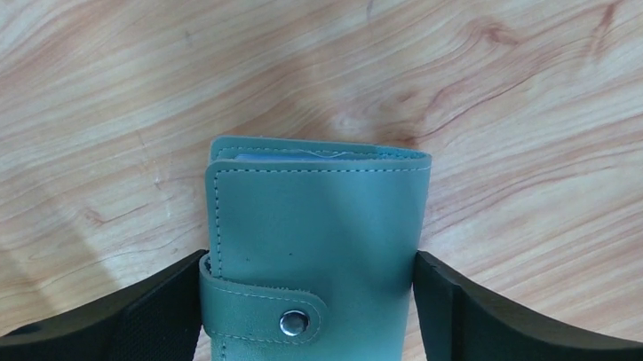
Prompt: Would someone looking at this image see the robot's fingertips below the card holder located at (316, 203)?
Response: yes

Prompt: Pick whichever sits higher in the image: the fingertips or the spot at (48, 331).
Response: the fingertips

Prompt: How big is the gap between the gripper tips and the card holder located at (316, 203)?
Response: approx. 4.2 centimetres

